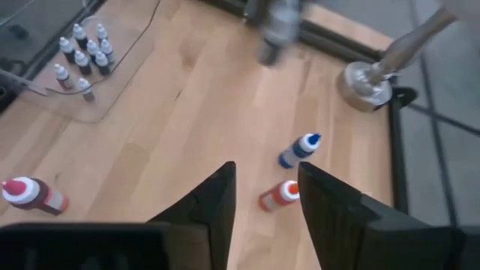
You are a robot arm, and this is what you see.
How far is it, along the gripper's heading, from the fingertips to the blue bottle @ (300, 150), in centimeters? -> 27.0cm.
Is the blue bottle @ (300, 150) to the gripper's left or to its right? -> Right.
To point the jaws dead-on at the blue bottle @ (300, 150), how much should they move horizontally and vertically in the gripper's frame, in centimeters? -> Right 8.9cm / down 11.1cm.
